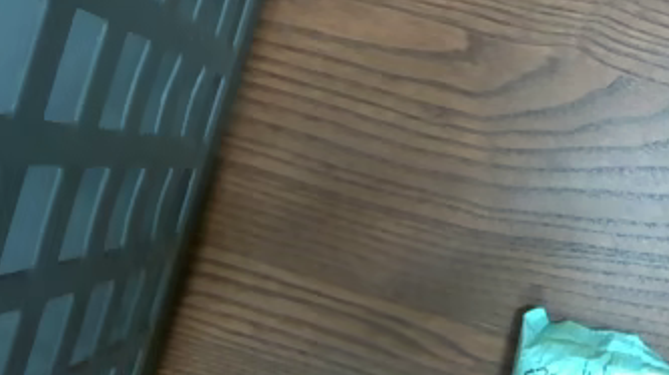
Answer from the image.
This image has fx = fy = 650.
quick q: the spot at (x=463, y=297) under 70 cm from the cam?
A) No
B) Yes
B

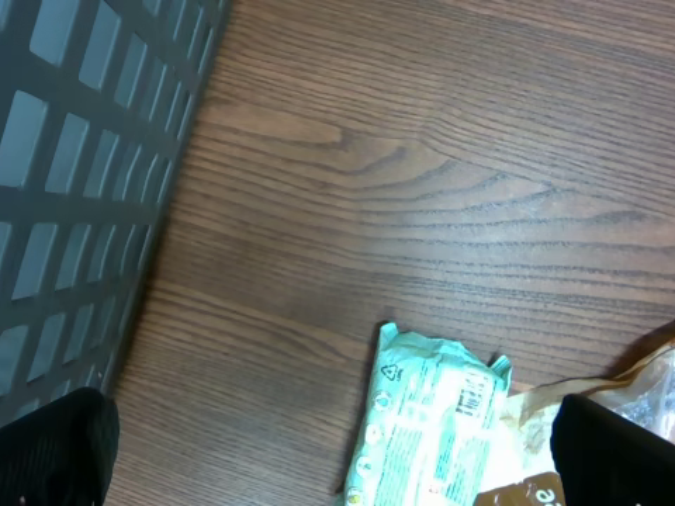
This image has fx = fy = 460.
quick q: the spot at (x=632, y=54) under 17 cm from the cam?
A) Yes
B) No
B

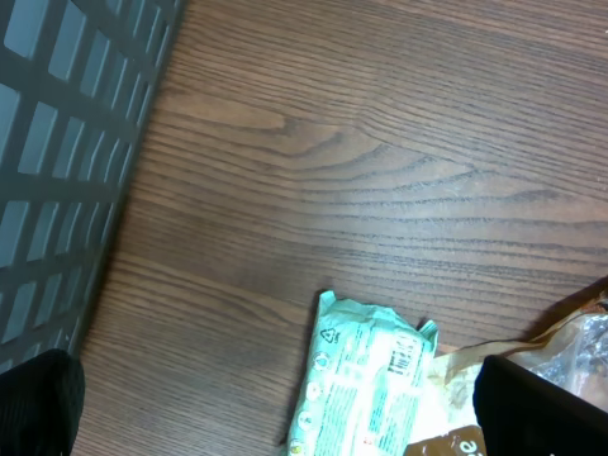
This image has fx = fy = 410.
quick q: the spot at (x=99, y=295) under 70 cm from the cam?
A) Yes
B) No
A

